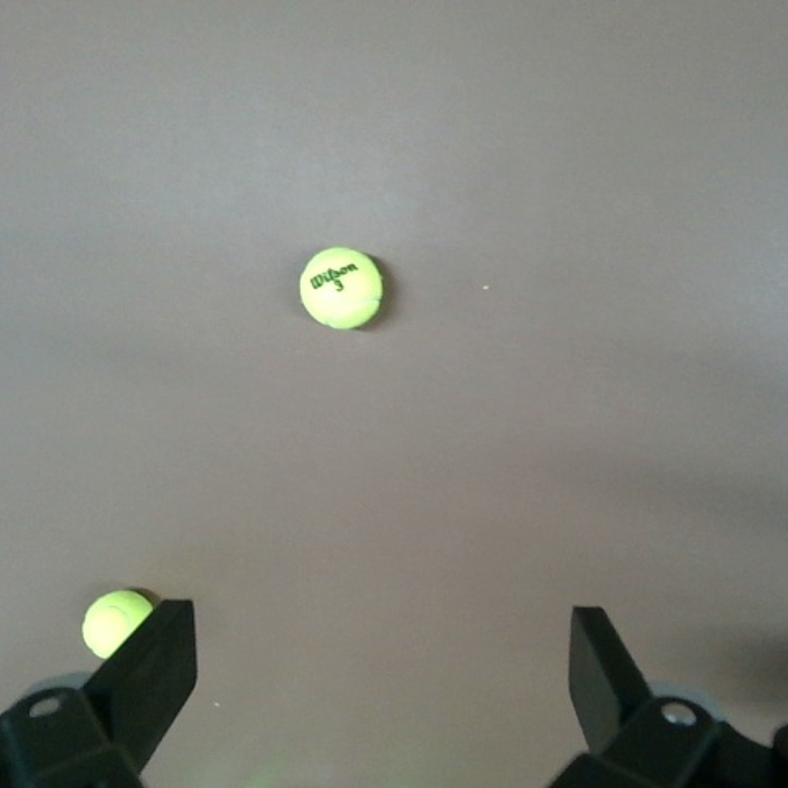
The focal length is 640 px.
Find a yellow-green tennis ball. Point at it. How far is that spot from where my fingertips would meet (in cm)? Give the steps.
Where the fingertips would meet: pixel (383, 641), depth ≈ 16.4 cm
Yellow-green tennis ball: pixel (340, 286), depth ≈ 52.0 cm
Forward = object depth − fingertip depth = 52.0 − 16.4 = 35.6 cm
Right of the fingertips ≈ -5.8 cm
Down from the fingertips ≈ -15.6 cm
Distance = √(forward² + right² + down²) = √(35.6² + (-5.8)² + (-15.6)²) = 39.3 cm
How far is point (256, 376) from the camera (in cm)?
61.0
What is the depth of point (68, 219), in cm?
60.8
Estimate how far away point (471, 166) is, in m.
0.545
